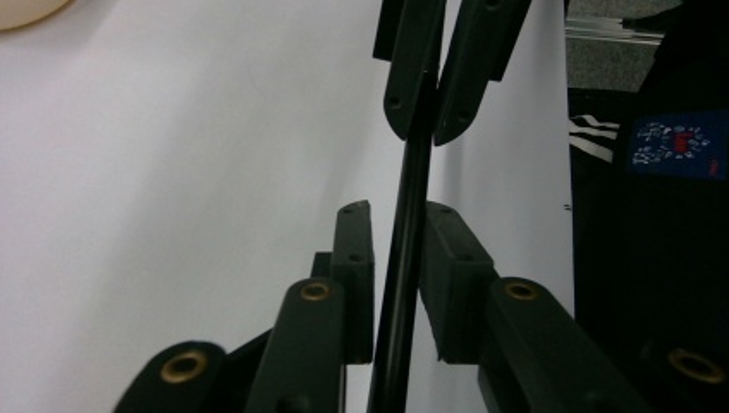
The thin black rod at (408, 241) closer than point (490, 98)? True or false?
true
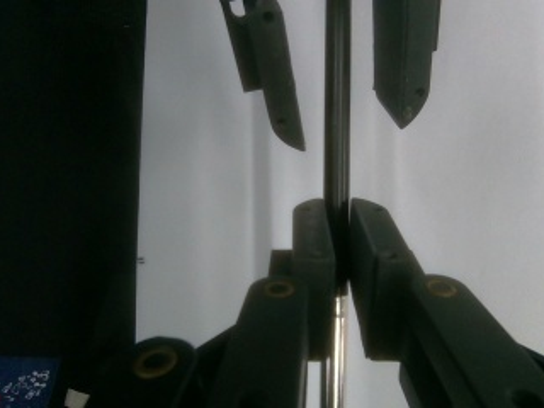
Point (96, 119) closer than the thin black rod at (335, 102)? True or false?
false
